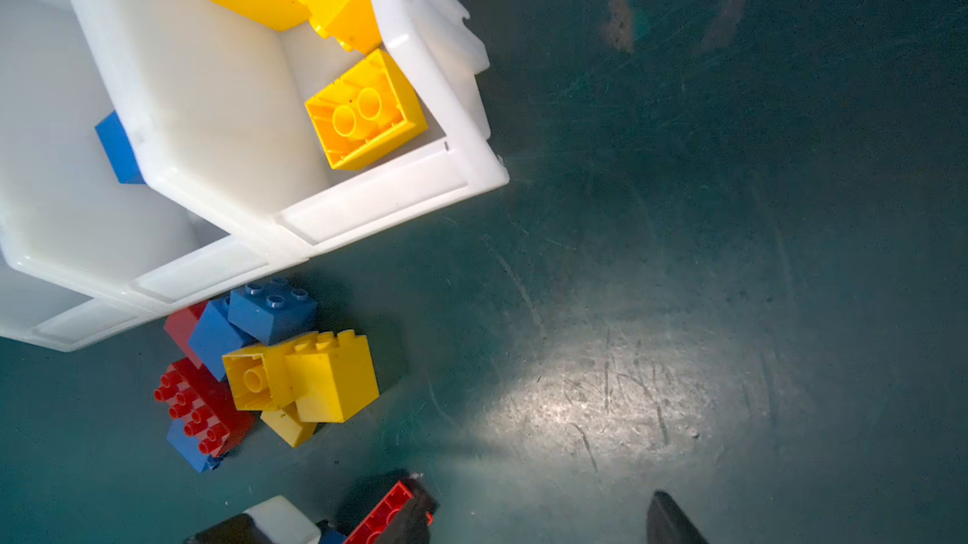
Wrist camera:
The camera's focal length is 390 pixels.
Question: Would shoving the larger blue brick near <184, 444> leftward bring it closer to the middle of the picture?
Answer: No.

Question: Sorting detections by x descending, would the stored blue brick near <272, 310> come before or after an object sitting exactly at the image centre?
Answer: After.

Question: If the gripper is at the image centre, which way, right or left, must it move in the image to reach the stored yellow brick near <329, 365>?
Answer: Left.

Question: In a sideways sweep starting at the far right edge of the camera view, does the gripper line up with the stored yellow brick near <329, 365> before or after its current spot?
Answer: After.

